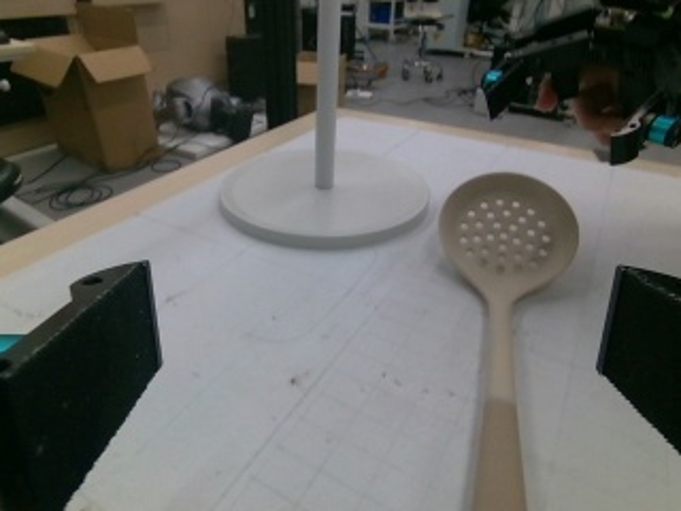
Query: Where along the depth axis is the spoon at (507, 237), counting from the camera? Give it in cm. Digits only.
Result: 36.2
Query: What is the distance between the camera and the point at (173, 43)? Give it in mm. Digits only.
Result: 2590
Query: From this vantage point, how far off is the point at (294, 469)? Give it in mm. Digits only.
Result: 220
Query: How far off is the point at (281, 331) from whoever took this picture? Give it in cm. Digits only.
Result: 30.3
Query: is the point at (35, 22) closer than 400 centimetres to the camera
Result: yes
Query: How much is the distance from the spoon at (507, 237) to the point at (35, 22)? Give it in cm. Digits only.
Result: 249.2
